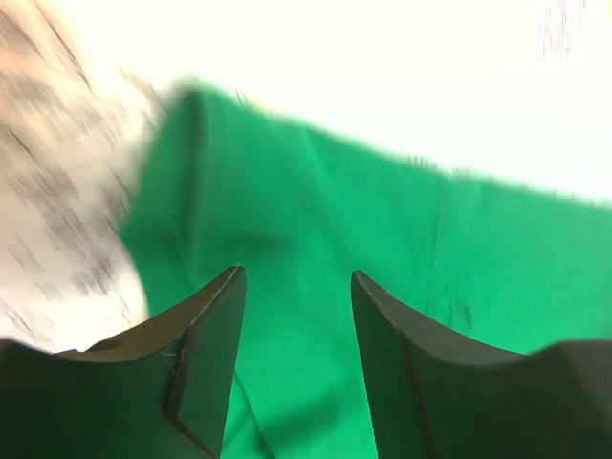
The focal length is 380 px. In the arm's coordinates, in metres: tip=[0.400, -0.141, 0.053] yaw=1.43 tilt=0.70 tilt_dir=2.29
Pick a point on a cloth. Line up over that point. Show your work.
Cloth: at (279, 198)
Spot straight below the gripper: (265, 251)
Error right in the picture ≈ 0.006 m
Error up in the picture ≈ 0.026 m
Picture right, in the arm's axes = (cos(yaw), sin(yaw)) = (cos(1.43), sin(1.43)) = (0.140, 0.990)
Picture up, in the arm's axes = (-sin(yaw), cos(yaw)) = (-0.990, 0.140)
Move = error right × picture right + error up × picture up = 0.006 × (0.140, 0.990) + 0.026 × (-0.990, 0.140) = (-0.025, 0.010) m
Target = tip + move = (0.400, -0.141) + (-0.025, 0.010) = (0.375, -0.131) m
Distance to move = √((-0.025)² + 0.010²) = 0.027 m
Already lined up (within 0.02 m)? 0.027 ≥ 0.02, so no
